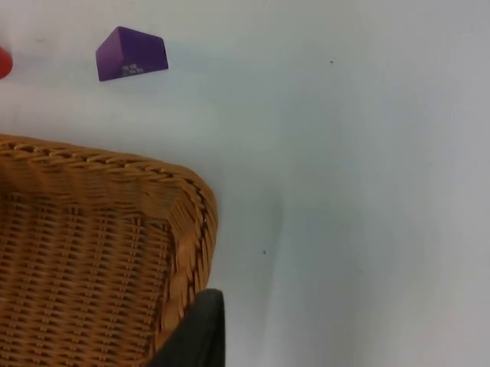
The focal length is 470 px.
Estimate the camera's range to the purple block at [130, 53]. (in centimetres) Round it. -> roughly 37cm
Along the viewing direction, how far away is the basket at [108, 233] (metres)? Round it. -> roughly 0.36m
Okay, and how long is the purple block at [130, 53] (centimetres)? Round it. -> roughly 6cm
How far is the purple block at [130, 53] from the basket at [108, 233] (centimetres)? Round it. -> roughly 14cm
